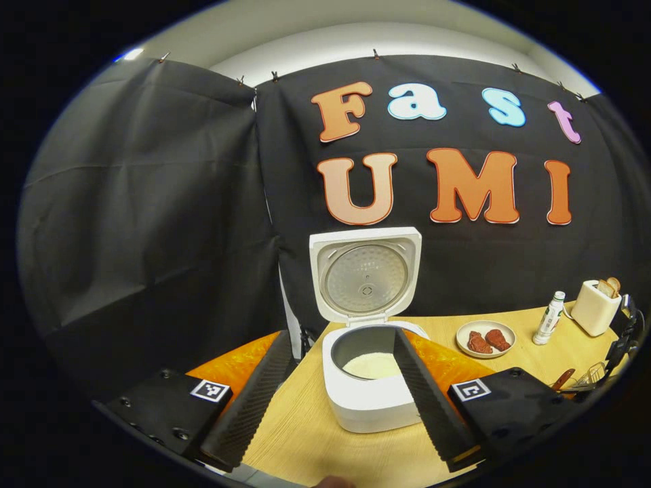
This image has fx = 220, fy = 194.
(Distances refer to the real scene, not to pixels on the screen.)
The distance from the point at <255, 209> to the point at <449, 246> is 79.9 centimetres.
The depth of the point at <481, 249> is 62.4 centimetres.
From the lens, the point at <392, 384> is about 25.5 centimetres away.
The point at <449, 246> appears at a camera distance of 68.4 centimetres.
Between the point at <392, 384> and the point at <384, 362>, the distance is 22.6 centimetres.
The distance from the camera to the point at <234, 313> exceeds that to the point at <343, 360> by 30.1 centimetres.
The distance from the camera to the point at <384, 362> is 45.5 centimetres.
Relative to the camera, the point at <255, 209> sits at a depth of 90.4 centimetres.
